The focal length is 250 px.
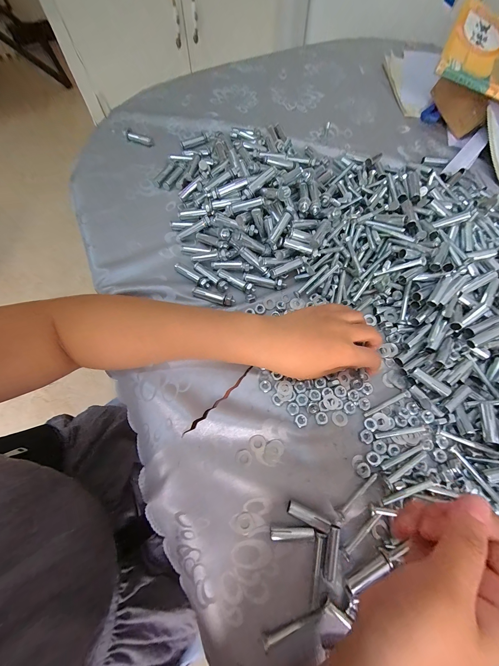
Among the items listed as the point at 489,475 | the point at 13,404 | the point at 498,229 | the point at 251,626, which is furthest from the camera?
the point at 13,404

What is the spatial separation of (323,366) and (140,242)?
0.963ft

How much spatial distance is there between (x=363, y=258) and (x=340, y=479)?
0.26 metres

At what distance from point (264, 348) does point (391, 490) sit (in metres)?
0.18

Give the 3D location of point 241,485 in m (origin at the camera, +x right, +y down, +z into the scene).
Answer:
(-0.008, 0.149, 0.243)

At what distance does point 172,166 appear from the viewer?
0.39 metres

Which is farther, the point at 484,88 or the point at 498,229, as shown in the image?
the point at 484,88

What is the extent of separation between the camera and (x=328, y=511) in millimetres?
237

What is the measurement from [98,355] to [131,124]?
1.430ft

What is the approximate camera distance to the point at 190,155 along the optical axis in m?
0.40

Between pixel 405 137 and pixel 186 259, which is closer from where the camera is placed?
pixel 186 259

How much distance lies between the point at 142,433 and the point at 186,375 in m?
0.08

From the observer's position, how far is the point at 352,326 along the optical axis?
0.25m

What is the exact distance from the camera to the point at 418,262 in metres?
0.29

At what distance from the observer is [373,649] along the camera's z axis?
0.14 m

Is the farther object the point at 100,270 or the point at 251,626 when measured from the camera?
the point at 100,270

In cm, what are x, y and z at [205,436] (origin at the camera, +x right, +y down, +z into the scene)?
(-4.5, 10.6, 25.6)

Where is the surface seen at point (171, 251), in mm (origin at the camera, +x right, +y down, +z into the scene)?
(-108, -113, 343)

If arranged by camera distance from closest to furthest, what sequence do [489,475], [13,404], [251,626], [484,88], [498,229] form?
[251,626] → [489,475] → [498,229] → [484,88] → [13,404]

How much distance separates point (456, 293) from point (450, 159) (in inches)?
11.70

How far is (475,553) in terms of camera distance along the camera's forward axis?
5.26 inches

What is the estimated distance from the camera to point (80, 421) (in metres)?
0.42

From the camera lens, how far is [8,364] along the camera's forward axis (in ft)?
0.69
